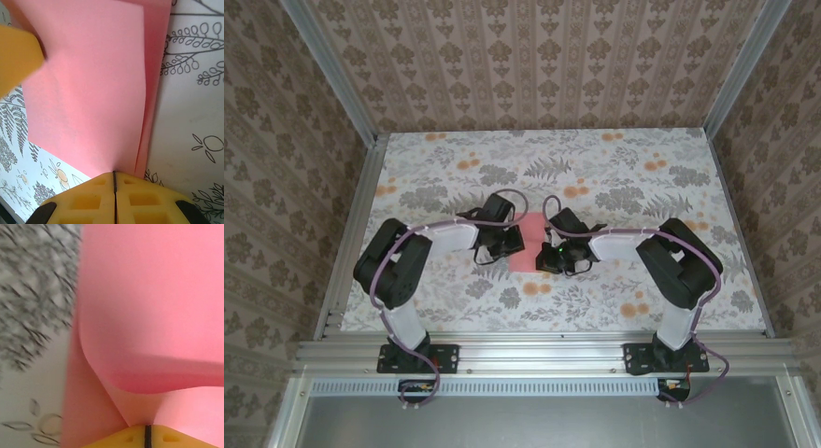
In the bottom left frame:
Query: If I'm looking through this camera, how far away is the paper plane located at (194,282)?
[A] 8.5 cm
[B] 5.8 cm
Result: A
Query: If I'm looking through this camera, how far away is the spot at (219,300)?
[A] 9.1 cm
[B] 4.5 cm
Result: A
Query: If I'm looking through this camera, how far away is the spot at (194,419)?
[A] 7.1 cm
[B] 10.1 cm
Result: B
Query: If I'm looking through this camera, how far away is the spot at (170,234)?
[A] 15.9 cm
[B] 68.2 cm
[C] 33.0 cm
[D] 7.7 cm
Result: D
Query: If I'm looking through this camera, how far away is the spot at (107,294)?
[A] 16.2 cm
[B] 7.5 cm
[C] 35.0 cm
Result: B
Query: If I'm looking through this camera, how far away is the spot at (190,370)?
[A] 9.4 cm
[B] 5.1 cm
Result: A
